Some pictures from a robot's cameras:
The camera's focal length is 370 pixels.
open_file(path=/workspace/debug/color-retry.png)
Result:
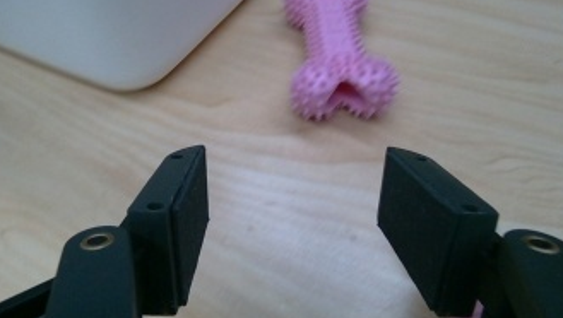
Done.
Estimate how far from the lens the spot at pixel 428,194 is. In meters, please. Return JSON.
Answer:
{"answer_m": 0.084}
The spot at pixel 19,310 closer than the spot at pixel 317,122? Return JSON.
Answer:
{"answer": true}
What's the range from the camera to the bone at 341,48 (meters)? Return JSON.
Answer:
{"answer_m": 0.209}
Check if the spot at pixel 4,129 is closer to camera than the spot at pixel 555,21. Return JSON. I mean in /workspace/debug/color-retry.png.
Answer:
{"answer": true}
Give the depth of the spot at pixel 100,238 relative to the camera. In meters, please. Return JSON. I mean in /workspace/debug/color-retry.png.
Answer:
{"answer_m": 0.069}
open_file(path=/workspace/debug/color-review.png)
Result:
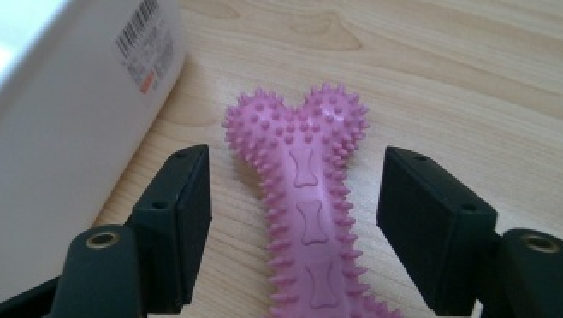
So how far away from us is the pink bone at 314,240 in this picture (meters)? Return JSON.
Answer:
{"answer_m": 0.111}
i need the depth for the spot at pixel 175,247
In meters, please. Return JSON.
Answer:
{"answer_m": 0.074}
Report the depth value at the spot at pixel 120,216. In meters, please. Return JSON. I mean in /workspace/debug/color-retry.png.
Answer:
{"answer_m": 0.180}
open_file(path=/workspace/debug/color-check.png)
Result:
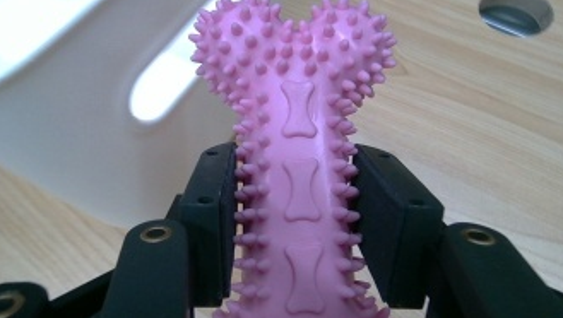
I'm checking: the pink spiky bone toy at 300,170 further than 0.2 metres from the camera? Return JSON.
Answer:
{"answer": false}
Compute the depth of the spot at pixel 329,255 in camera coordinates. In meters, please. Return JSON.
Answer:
{"answer_m": 0.074}
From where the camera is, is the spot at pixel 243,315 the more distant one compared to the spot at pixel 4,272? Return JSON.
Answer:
{"answer": false}
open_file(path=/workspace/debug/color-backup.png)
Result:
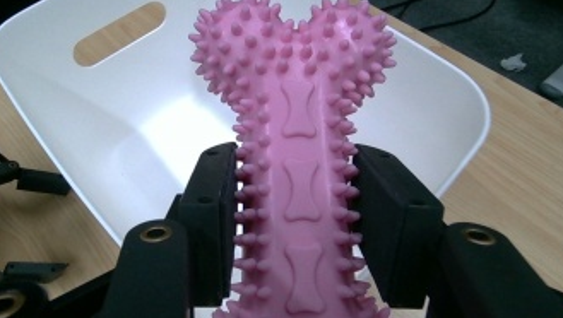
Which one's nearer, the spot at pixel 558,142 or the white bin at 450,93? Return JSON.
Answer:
{"answer": "white bin at 450,93"}
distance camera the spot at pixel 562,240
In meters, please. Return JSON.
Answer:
{"answer_m": 0.303}
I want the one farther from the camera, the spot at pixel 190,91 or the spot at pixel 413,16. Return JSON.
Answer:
{"answer": "spot at pixel 413,16"}
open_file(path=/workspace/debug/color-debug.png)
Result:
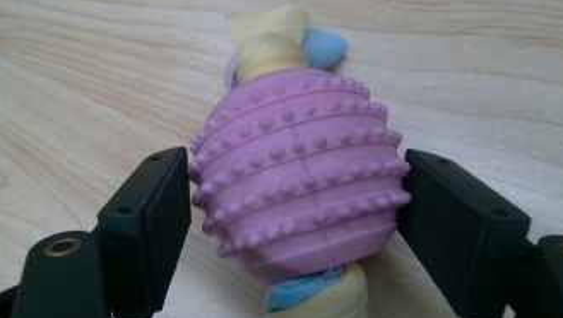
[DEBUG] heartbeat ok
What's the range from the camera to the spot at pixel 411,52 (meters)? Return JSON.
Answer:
{"answer_m": 0.144}
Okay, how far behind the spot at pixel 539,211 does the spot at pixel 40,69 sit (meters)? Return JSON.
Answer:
{"answer_m": 0.040}
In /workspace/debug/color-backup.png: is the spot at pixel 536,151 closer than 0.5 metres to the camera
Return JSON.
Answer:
{"answer": true}
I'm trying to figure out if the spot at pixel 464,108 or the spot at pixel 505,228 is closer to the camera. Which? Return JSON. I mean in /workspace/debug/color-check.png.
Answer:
{"answer": "spot at pixel 505,228"}
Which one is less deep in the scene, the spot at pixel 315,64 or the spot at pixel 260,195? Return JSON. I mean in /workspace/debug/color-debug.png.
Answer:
{"answer": "spot at pixel 260,195"}
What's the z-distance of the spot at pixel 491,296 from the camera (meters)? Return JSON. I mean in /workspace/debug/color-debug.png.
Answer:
{"answer_m": 0.073}
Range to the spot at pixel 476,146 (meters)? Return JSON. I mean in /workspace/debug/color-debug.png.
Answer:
{"answer_m": 0.131}
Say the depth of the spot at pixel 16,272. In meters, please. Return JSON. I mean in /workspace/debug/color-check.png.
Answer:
{"answer_m": 0.221}
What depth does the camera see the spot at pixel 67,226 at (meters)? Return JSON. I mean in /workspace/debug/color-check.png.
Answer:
{"answer_m": 0.231}
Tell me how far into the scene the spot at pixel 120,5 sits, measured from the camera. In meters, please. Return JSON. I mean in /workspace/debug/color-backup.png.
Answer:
{"answer_m": 0.275}
